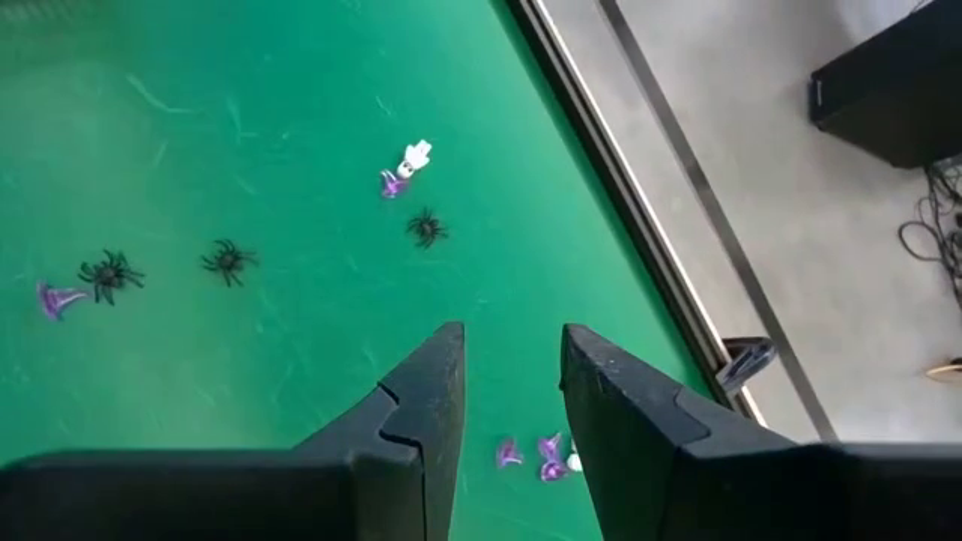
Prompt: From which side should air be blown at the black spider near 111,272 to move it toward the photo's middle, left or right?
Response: left

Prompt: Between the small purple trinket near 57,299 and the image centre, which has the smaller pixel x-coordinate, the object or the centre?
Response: the object

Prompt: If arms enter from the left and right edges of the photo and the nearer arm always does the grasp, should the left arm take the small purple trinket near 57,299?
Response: yes

